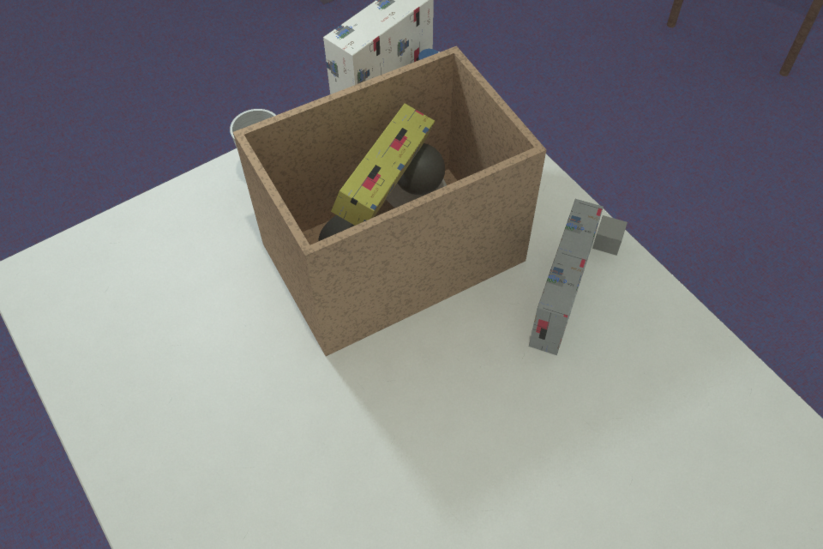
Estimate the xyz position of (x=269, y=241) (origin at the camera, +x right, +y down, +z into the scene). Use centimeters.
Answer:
(-18.3, -4.2, 105.6)

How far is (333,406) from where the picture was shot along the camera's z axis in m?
0.99

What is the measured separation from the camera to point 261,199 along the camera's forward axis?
0.96 meters

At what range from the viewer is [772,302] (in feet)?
6.74

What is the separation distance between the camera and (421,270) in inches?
39.01

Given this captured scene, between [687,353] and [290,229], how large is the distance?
0.52m

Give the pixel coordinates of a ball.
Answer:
(423, 171)

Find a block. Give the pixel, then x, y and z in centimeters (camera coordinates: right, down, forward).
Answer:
(609, 235), at (26.4, -5.2, 109.2)

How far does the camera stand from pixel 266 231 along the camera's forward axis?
104.5cm

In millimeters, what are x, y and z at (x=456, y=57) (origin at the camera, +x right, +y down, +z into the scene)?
(56, -269, 1017)

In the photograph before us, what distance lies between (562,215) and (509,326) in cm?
19.9

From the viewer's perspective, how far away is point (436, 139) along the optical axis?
3.716 feet

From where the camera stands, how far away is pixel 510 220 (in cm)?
100.7

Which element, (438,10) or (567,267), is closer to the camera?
(567,267)

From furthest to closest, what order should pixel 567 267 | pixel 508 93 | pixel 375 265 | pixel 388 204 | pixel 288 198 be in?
pixel 508 93 → pixel 388 204 → pixel 288 198 → pixel 567 267 → pixel 375 265

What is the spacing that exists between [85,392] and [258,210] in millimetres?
307

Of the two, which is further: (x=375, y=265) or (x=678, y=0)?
(x=678, y=0)

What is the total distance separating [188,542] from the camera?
90.5 centimetres

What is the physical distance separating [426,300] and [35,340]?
0.50 meters
